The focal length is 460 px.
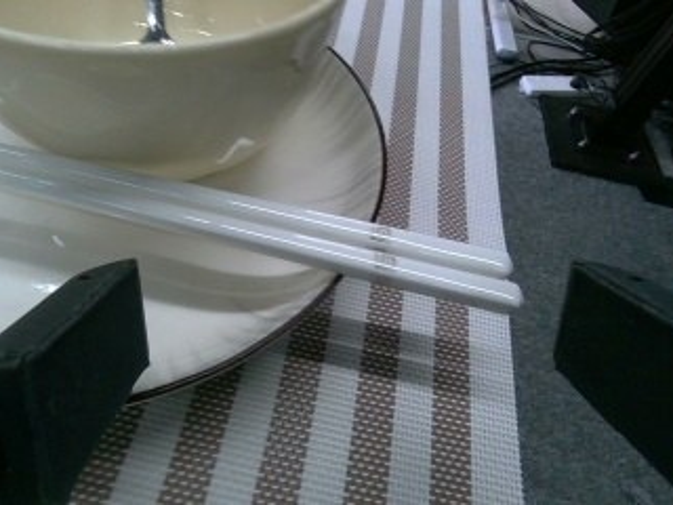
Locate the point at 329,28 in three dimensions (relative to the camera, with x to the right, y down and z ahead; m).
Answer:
(-0.002, -0.059, 0.120)

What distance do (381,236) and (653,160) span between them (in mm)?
1409

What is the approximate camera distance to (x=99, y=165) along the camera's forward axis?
0.12m

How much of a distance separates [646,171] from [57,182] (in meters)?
1.41

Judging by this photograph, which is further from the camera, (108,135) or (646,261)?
(646,261)

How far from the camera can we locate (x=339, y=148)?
0.16 meters

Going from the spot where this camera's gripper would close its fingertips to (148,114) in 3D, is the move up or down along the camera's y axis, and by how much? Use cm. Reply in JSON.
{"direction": "up", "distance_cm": 4.1}

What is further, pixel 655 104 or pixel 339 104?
pixel 655 104

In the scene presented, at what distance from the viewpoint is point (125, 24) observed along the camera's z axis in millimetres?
179

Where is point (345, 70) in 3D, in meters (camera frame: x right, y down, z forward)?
(0.003, -0.068, 0.170)

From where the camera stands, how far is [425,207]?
180 mm

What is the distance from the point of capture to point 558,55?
154.1cm

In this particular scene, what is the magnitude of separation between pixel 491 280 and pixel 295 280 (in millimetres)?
53

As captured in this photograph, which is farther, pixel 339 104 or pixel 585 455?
pixel 585 455

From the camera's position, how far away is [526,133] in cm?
124.6

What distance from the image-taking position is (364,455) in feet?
0.40

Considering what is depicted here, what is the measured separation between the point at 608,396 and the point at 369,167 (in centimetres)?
9.1

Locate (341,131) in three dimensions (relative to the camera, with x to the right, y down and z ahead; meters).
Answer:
(0.002, -0.043, 0.165)

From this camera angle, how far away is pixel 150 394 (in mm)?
86

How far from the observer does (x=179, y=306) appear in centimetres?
13.1

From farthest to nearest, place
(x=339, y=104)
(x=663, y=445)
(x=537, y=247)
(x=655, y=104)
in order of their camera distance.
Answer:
(x=655, y=104) → (x=537, y=247) → (x=339, y=104) → (x=663, y=445)

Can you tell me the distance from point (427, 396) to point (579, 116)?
139.0 centimetres

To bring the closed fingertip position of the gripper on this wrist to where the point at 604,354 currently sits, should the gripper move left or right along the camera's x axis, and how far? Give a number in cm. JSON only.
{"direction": "right", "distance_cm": 4.6}

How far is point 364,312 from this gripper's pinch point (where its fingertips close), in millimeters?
38

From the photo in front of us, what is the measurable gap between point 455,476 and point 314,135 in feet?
0.40

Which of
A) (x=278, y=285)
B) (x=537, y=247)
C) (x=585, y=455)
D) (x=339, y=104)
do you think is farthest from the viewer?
(x=537, y=247)

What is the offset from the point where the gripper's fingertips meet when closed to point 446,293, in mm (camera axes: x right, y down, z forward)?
(26, 2, 4)
